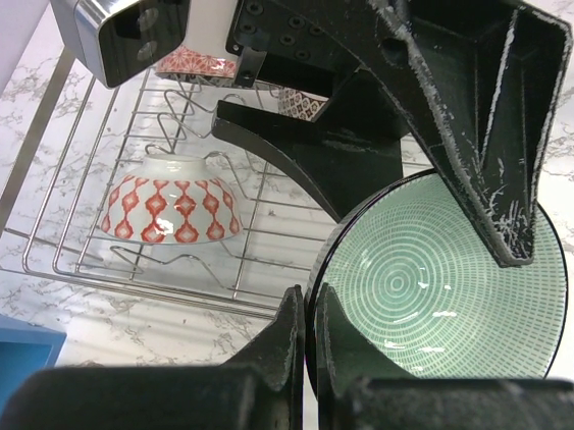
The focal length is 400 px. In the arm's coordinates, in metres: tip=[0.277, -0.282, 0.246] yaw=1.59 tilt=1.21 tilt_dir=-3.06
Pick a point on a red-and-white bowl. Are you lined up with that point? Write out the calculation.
Red-and-white bowl: at (169, 199)
Spot straight below the gripper: (362, 346)
Gap right in the picture ≈ -0.127 m
Gap up in the picture ≈ 0.097 m
Picture right, in the arm's axes = (cos(yaw), sin(yaw)) = (cos(1.59), sin(1.59)) = (-0.019, 1.000)
Picture up, in the arm's axes = (-sin(yaw), cos(yaw)) = (-1.000, -0.019)
Move = gap right × picture right + gap up × picture up = -0.127 × (-0.019, 1.000) + 0.097 × (-1.000, -0.019) = (-0.095, -0.129) m
Goal = tip + move = (0.277, -0.282) + (-0.095, -0.129) = (0.182, -0.411) m
Length of the move = √((-0.095)² + (-0.129)²) = 0.160 m
Lined up (within 0.02 m)? 0.160 ≥ 0.02, so no
